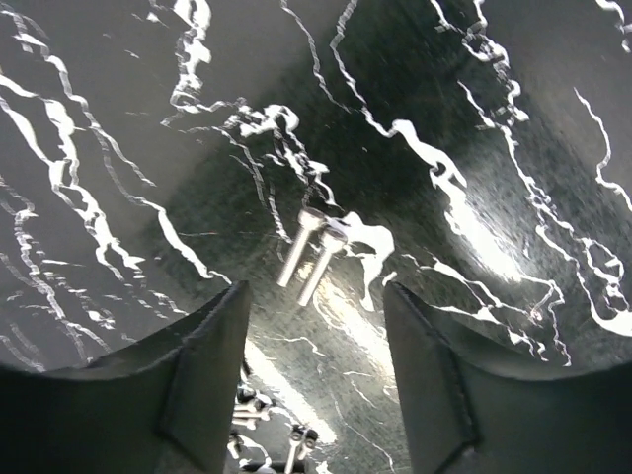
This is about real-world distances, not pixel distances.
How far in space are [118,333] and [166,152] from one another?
134mm

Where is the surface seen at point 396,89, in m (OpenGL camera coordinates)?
(0.036, 0.072, -0.183)

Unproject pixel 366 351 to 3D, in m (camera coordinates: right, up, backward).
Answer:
(0.027, -0.064, -0.226)

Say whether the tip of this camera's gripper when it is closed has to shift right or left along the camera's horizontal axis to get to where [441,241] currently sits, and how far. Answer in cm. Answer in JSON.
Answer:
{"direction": "right", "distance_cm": 6.4}

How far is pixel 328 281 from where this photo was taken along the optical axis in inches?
8.63

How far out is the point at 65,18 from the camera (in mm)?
209

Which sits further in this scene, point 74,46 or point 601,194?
point 74,46

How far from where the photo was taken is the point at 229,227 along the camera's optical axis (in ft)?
0.733

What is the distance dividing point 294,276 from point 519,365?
16.0 cm

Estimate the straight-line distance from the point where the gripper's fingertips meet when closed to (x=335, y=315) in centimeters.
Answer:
7.9

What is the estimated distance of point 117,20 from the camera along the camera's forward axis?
20.3 cm

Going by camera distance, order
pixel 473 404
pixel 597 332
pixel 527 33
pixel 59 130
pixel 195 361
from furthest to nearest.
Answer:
1. pixel 59 130
2. pixel 597 332
3. pixel 527 33
4. pixel 195 361
5. pixel 473 404

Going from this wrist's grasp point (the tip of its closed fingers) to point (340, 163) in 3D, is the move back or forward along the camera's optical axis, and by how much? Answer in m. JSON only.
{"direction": "forward", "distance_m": 0.049}

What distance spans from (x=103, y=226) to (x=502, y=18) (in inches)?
9.67

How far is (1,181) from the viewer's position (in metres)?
0.251

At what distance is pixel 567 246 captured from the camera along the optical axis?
185 mm

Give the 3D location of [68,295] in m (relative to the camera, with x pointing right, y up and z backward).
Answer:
(-0.175, -0.038, -0.266)

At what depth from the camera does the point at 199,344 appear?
0.289 feet

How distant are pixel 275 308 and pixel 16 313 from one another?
20.5cm

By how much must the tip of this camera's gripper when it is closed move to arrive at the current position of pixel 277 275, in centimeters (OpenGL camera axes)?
(-2.3, 0.0, -7.6)

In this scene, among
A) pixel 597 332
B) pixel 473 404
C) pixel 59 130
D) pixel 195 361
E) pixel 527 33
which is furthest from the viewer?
pixel 59 130

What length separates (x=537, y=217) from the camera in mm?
185

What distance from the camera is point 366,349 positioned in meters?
0.226

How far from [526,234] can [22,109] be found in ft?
0.969

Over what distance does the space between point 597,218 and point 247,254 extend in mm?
180

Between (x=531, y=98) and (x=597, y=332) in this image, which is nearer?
(x=531, y=98)

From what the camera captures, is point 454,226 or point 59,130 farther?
point 59,130
